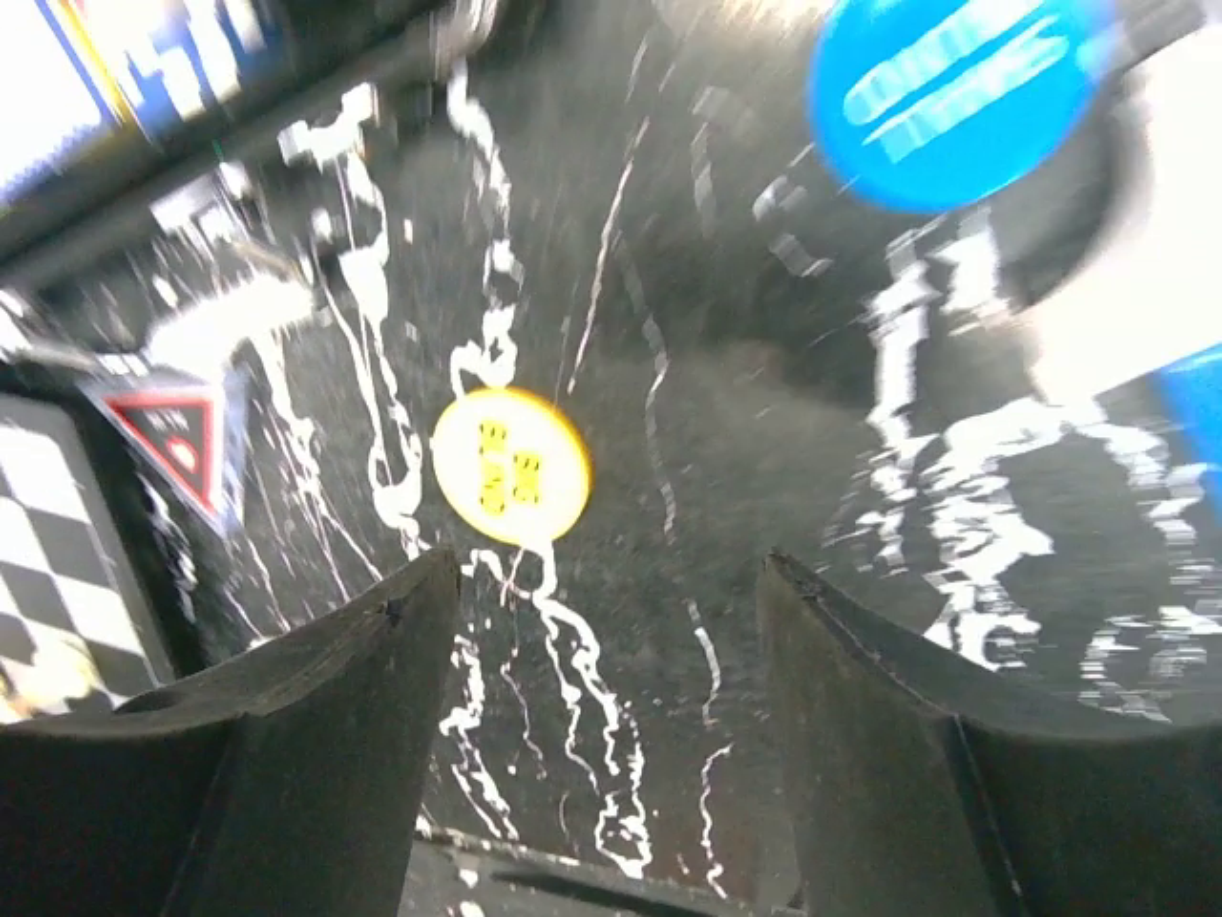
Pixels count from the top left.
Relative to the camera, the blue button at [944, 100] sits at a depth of 0.146 meters.
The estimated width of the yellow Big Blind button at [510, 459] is 0.052 meters.
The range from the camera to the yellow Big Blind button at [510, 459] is 0.227 meters.
